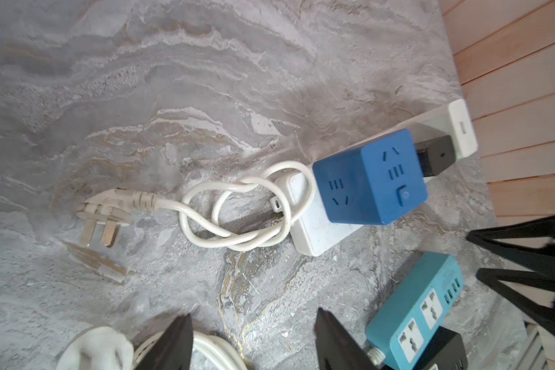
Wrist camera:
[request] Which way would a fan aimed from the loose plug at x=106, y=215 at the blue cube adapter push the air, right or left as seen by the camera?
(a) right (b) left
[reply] a
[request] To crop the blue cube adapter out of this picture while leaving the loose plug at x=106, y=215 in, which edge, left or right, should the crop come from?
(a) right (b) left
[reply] a
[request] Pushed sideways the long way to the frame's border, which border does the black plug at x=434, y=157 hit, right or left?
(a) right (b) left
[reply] b
